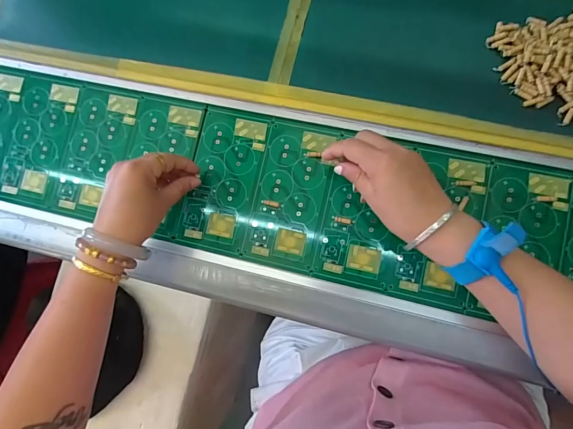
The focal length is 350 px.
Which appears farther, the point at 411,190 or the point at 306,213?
the point at 306,213

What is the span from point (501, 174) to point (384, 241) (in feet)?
0.456

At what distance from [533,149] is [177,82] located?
390mm

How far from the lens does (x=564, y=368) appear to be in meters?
0.275

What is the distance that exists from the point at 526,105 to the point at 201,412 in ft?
2.493

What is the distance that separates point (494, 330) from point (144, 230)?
0.348 m

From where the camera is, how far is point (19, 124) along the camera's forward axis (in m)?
0.437

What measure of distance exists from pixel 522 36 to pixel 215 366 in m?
0.732

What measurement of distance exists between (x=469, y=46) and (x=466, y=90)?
0.157ft

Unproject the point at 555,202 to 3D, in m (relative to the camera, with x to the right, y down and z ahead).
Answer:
(0.274, -0.012, 0.361)

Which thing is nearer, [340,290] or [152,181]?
[152,181]

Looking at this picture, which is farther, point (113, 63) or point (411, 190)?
point (113, 63)

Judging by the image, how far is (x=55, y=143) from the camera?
0.430 m

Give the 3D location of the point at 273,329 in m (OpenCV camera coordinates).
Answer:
(-0.021, 0.193, 0.596)

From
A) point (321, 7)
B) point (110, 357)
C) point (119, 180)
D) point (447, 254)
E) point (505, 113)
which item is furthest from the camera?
point (110, 357)

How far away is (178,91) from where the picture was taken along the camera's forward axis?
0.412 meters

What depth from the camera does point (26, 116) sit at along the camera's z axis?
435 millimetres

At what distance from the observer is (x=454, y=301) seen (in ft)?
1.185

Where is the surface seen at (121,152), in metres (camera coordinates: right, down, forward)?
(-0.195, -0.074, 0.420)

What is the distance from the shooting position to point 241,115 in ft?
1.337

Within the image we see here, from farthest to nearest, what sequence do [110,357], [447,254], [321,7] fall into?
[110,357] > [321,7] > [447,254]

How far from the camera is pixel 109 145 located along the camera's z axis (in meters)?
0.423

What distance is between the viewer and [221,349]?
2.425 feet
